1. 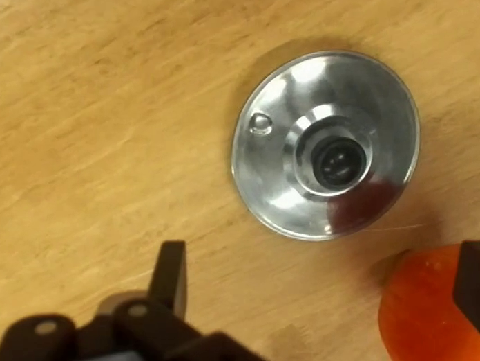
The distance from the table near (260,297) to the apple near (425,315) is 90 mm.
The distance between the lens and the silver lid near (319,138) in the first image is 231 mm.
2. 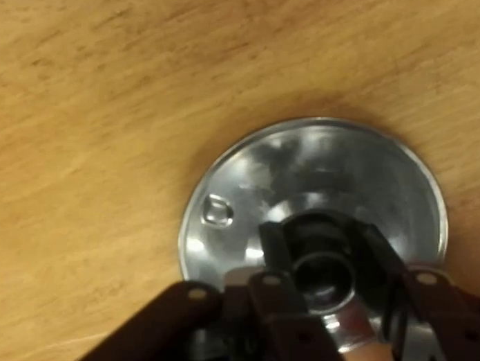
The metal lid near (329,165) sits 169 mm from the camera.
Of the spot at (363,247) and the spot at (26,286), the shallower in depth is the spot at (363,247).
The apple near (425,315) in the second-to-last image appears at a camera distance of 212 mm.
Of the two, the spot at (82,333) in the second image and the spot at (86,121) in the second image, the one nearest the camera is the spot at (86,121) in the second image.
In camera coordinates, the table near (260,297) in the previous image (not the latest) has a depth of 272 mm.
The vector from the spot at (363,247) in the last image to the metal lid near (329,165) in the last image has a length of 29 mm.
